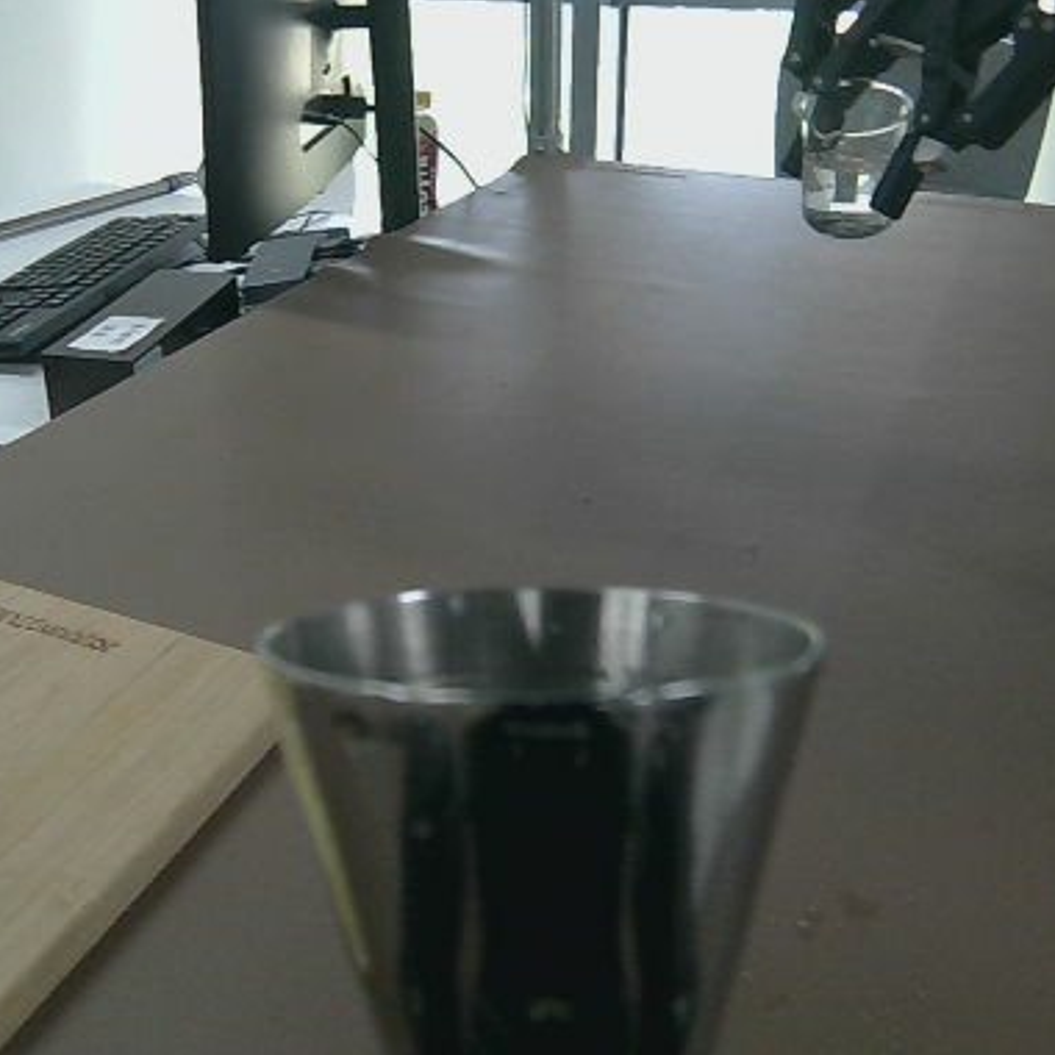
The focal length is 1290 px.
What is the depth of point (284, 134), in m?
1.14
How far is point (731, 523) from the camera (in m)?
0.69
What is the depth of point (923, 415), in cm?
81.2
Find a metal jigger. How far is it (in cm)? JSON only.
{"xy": [539, 770], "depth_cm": 9.0}
